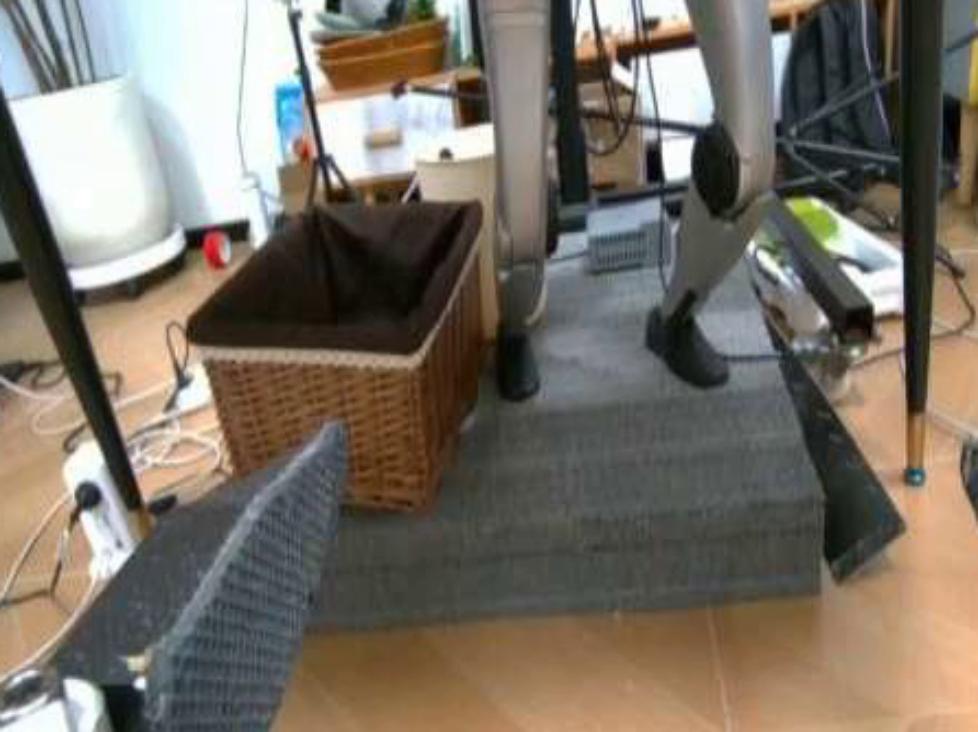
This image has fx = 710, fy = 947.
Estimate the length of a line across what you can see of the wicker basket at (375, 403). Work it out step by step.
Physical span ≈ 40.7 cm
Edge pixels: (230, 457), (481, 365)
Span in the image = √((481 - 230)² + (457 - 365)²) = 267 px
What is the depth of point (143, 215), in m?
2.29
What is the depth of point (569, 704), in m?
0.86
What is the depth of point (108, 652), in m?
0.07
